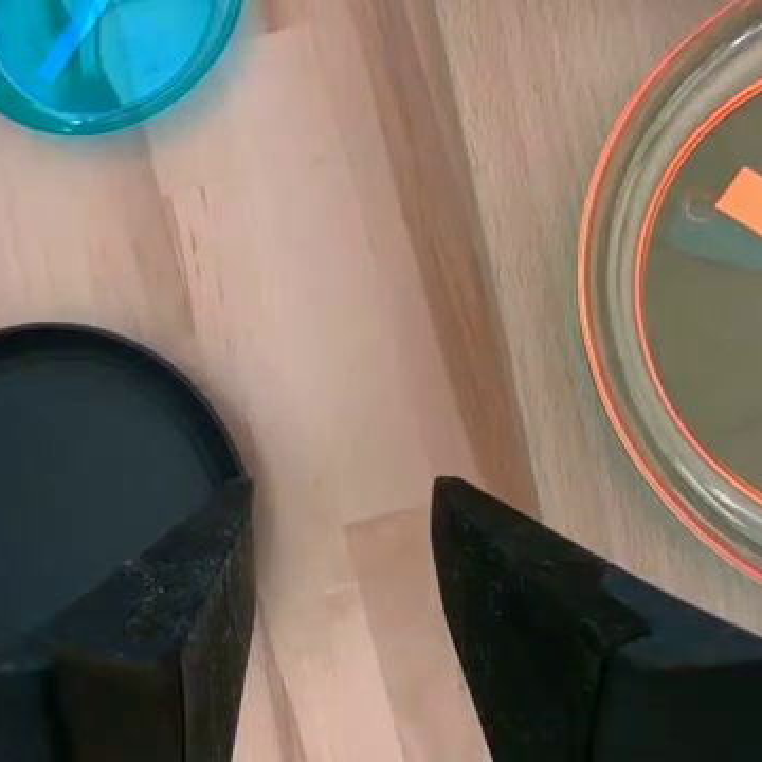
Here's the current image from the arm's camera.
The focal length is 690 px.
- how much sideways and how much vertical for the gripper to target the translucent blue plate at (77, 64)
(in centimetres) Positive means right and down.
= [-11.7, -8.8]
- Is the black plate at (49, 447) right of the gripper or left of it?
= left
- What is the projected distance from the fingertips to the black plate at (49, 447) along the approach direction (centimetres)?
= 20.8
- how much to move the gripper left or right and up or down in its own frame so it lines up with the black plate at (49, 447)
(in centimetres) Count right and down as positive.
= [-12.7, 9.0]
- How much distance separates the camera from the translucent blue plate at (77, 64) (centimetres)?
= 34.7
